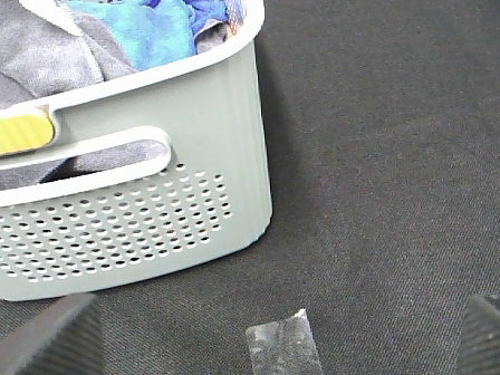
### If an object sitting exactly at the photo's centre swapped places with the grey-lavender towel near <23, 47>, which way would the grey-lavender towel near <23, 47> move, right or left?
right

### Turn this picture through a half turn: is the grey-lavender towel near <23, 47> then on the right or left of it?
right

